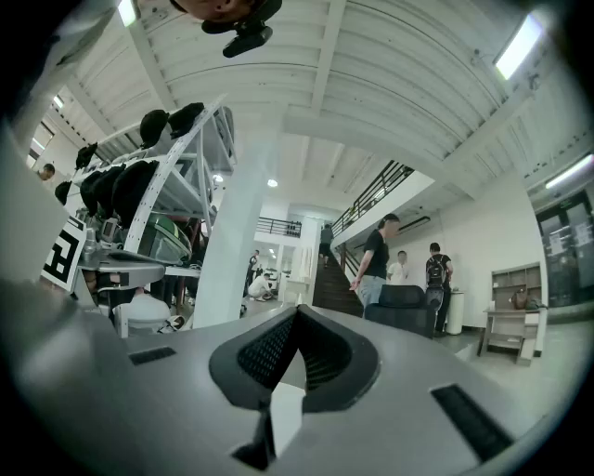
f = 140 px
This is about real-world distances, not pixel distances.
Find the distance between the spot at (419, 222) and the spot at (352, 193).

109.0 inches.

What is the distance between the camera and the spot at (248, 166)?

37.4 inches.

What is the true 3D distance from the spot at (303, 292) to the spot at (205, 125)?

112.2 inches.

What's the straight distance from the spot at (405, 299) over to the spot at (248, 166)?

60.5 inches.

